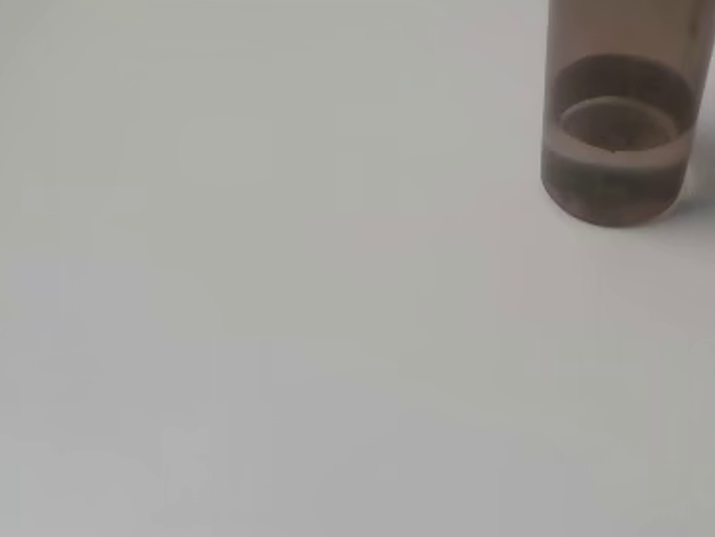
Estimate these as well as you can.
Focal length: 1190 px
point (69, 406) depth (from camera) (inches) ... 17.8
sensor-to-point (47, 216) distance (inches) ... 20.5
real distance point (47, 216) to point (239, 483) (inches) ... 6.4
point (649, 179) / point (572, 439) distance (inches) ... 4.7
